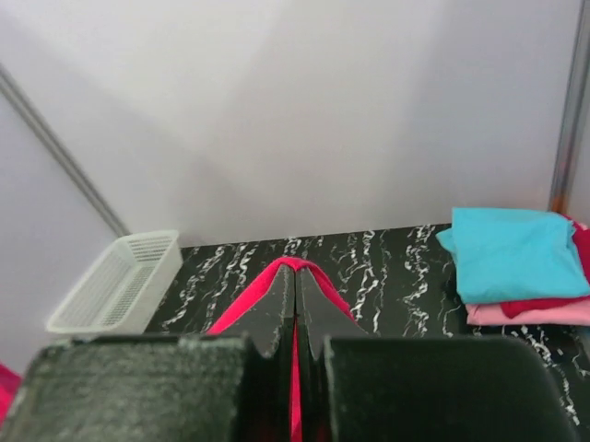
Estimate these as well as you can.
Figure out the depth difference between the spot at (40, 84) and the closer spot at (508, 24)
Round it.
about 24 centimetres
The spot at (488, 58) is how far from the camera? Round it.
about 65 centimetres
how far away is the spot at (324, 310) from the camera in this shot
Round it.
about 9 centimetres
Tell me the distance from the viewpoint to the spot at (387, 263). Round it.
about 86 centimetres
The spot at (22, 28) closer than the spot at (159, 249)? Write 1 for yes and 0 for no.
1
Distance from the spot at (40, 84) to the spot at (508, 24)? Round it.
about 100 centimetres
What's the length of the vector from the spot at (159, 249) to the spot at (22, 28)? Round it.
about 63 centimetres
